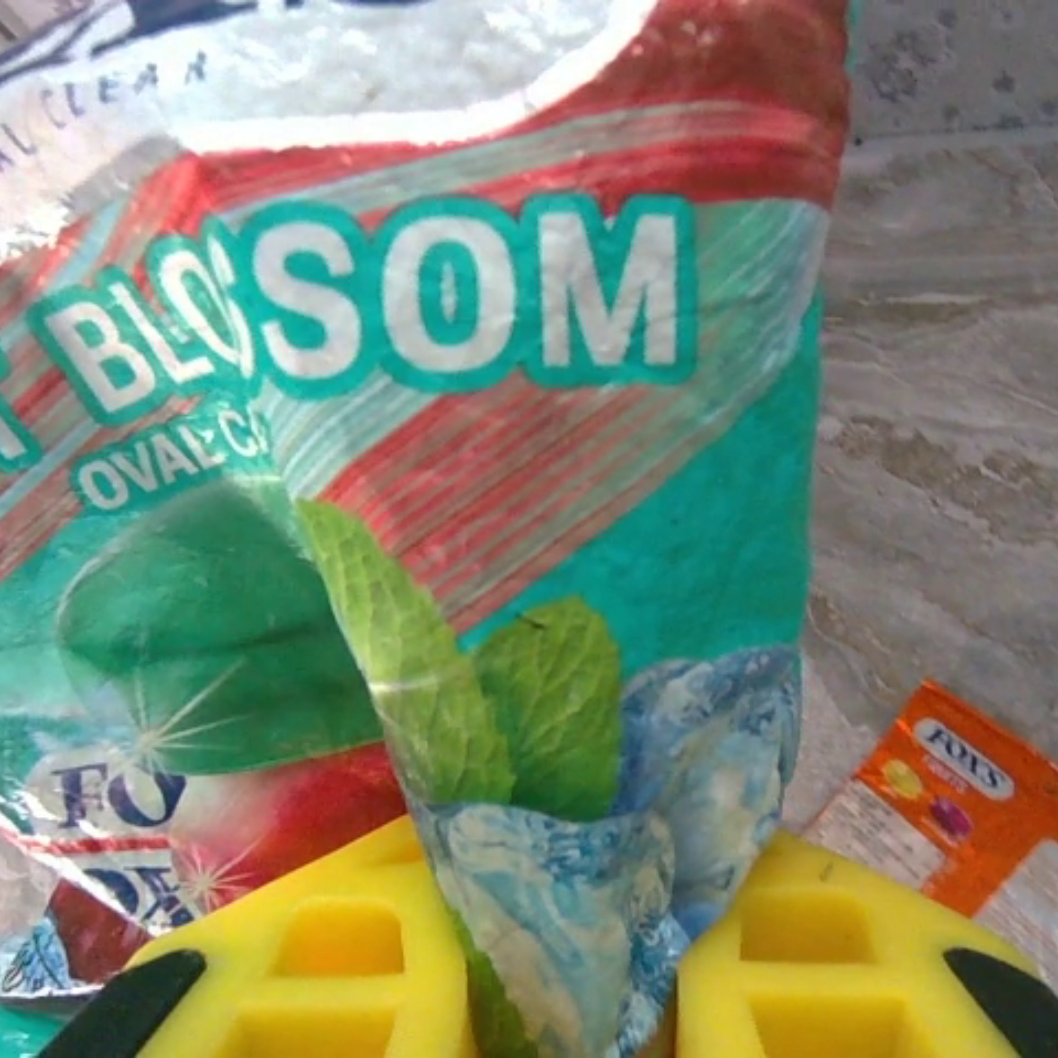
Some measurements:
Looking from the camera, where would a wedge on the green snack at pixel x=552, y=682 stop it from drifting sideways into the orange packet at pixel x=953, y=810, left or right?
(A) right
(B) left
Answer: (A)
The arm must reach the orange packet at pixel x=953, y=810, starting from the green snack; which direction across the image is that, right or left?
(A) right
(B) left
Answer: (A)
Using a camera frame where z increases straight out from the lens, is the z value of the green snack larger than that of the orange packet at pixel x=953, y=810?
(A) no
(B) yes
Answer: (A)
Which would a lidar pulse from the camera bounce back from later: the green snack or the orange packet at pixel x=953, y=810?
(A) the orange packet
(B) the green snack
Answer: (A)
